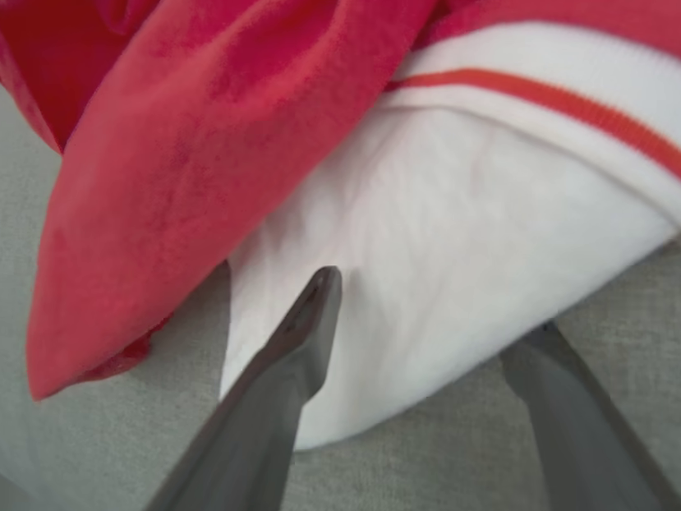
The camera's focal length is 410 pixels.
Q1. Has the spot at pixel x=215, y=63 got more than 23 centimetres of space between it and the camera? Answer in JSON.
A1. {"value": false}

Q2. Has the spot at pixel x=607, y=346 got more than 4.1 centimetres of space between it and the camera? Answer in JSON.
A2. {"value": true}

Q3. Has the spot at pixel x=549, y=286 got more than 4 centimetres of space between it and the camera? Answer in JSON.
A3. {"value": true}

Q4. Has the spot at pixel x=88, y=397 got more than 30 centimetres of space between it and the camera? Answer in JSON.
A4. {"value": false}

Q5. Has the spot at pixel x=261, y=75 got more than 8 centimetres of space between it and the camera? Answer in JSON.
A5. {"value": true}

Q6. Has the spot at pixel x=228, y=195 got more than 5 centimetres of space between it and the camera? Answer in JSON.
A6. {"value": true}

